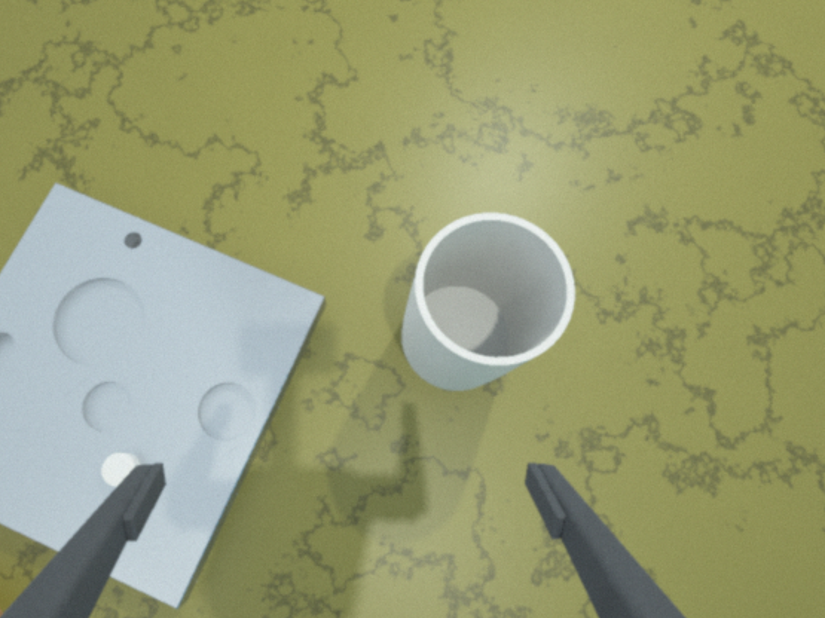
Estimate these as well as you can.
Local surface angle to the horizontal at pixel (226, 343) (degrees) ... 0 deg
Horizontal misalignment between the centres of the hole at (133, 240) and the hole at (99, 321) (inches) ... 2in
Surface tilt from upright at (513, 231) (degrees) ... 1 deg
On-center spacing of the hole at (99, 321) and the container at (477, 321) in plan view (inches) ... 8in
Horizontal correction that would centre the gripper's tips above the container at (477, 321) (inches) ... 4in
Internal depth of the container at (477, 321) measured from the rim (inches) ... 4in
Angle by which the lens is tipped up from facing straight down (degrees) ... 17 deg
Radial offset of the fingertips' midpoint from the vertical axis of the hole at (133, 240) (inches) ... 7in
